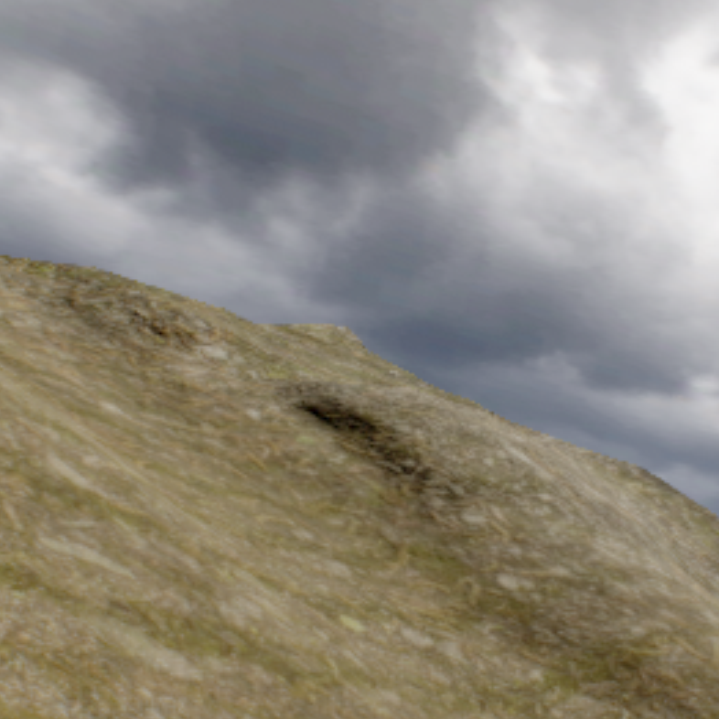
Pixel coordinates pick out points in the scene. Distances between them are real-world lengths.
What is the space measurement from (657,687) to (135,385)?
755 inches

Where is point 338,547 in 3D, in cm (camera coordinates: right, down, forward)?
(-38, 493, 2276)

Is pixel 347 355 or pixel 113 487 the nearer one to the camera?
pixel 113 487

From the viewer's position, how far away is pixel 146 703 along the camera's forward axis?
1017cm

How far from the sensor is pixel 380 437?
1261 inches

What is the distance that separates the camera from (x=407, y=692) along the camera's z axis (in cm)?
1525

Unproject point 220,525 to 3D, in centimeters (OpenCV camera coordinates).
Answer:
(-291, 376, 1992)

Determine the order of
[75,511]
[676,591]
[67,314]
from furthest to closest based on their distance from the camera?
1. [67,314]
2. [676,591]
3. [75,511]

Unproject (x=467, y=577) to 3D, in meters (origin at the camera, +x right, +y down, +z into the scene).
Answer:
(2.94, 5.78, 22.56)

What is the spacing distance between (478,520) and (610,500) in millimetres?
13228

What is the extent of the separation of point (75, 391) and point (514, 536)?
13.3 m

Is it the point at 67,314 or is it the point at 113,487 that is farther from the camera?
the point at 67,314

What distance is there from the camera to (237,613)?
46.4ft

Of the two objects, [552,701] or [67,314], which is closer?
[552,701]

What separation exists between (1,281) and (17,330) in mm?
8032

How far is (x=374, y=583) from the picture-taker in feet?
68.7

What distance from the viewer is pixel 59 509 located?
13.6 m

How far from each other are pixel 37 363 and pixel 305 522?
9529 millimetres

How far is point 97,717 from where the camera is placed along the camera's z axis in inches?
369

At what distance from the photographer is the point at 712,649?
20443 mm

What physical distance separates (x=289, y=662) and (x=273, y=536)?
7.43 meters

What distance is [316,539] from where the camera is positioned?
74.1 feet

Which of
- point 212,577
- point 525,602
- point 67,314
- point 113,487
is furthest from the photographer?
point 67,314
